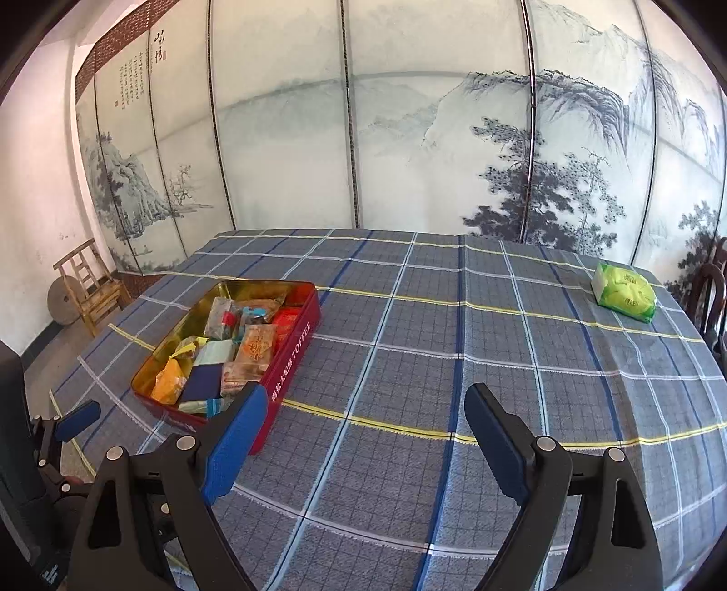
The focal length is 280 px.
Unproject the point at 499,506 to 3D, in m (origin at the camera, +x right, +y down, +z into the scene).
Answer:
(0.114, 0.169, 0.173)

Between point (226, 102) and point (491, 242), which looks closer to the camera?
point (491, 242)

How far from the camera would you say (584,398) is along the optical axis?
0.799ft

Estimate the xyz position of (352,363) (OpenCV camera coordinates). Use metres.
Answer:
(-0.015, 0.066, 0.328)

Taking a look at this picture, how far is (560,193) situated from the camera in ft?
1.96

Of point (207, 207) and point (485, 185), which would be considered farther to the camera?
point (207, 207)

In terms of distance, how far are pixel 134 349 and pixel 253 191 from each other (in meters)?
0.70

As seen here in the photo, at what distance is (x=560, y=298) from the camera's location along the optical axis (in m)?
0.41

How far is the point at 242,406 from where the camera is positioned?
0.280 feet

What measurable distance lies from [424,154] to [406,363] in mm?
597

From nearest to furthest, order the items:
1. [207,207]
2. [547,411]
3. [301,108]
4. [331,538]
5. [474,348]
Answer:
[331,538]
[547,411]
[474,348]
[301,108]
[207,207]

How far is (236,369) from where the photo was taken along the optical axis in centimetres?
29.1

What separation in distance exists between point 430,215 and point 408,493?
72.3cm

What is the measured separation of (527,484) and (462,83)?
2.604ft

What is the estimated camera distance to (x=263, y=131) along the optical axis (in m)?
0.72

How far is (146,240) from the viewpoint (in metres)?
1.23

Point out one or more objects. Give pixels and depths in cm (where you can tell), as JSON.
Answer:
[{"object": "green snack pack", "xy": [626, 292]}, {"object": "tablecloth", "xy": [455, 364], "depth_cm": 31.3}]

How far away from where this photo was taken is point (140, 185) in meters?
1.01
